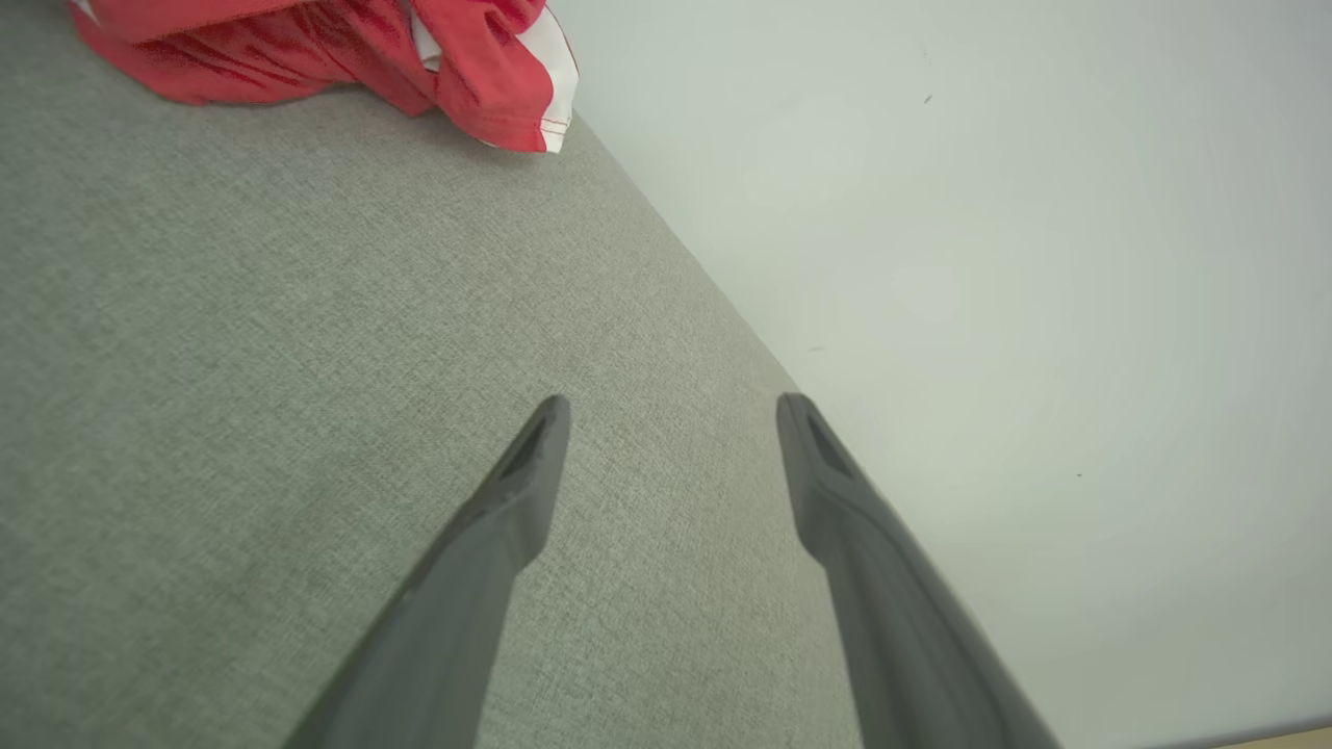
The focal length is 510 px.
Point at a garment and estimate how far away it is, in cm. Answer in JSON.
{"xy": [313, 48], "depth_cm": 18.2}
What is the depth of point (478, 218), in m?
0.242
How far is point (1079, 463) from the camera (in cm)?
70.5
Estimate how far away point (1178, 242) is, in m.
0.537
